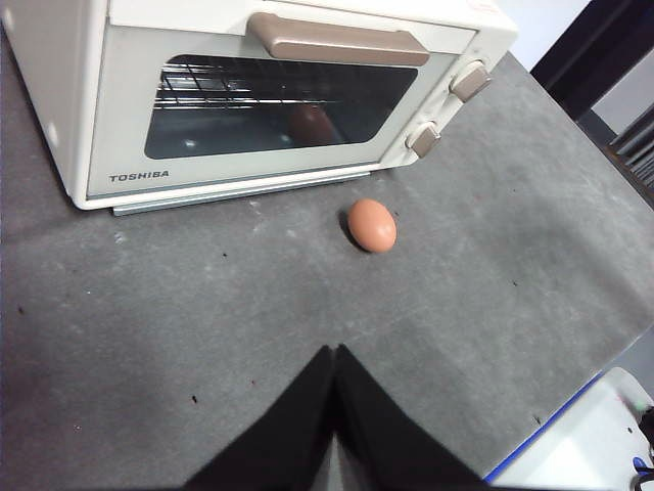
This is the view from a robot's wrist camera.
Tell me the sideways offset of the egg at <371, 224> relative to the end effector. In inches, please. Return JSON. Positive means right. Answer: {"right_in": 1.4}
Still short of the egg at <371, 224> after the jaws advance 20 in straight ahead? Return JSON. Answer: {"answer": false}
